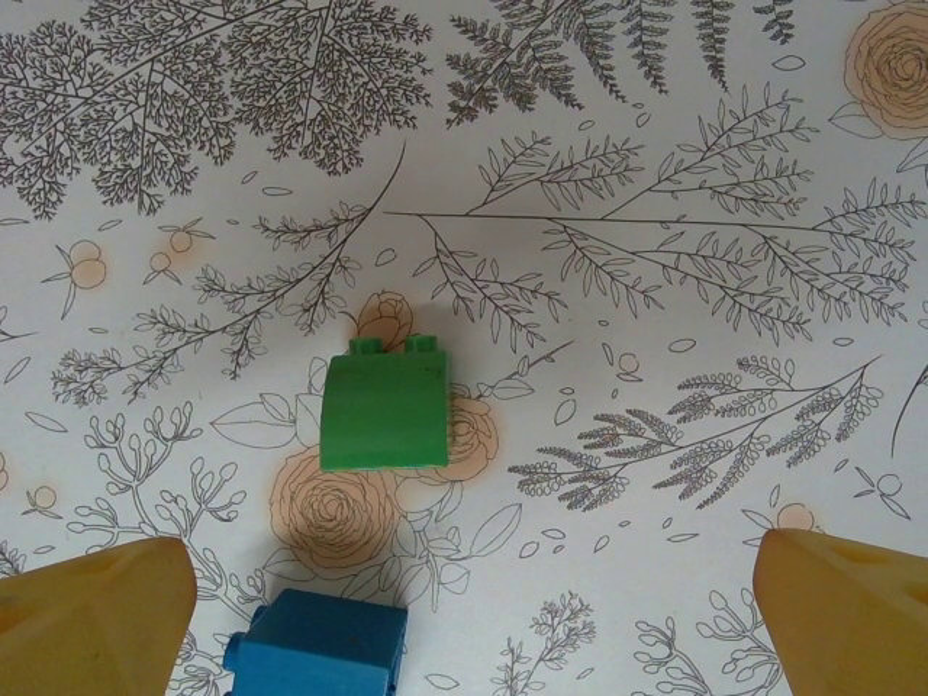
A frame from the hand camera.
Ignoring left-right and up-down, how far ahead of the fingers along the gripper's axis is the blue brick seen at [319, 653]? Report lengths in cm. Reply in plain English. Something like 2.4 centimetres.
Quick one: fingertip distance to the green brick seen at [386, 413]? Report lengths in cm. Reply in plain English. Distance is 5.7 centimetres.
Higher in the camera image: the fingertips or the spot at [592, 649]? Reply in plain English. In the camera image, the fingertips appear higher than the spot at [592, 649].
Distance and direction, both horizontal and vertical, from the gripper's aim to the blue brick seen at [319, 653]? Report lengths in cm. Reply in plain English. You'd go 3.8 centimetres left and 5.5 centimetres down.
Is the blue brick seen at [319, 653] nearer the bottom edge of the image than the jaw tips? Yes.
